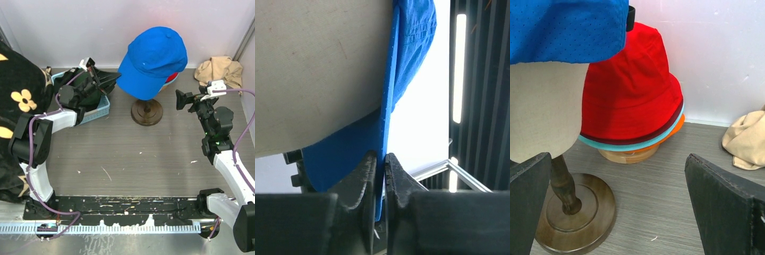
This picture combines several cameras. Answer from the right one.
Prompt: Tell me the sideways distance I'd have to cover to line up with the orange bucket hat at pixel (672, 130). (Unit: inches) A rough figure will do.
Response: 4 in to the right

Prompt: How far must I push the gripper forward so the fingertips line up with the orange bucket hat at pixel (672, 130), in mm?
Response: approx. 208 mm

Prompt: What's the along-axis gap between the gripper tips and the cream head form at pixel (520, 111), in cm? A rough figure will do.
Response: approx. 5 cm

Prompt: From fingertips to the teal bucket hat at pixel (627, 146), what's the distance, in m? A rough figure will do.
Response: approx. 0.26 m

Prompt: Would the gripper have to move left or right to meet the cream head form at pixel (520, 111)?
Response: left

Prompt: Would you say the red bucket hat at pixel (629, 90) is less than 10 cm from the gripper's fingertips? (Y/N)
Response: N

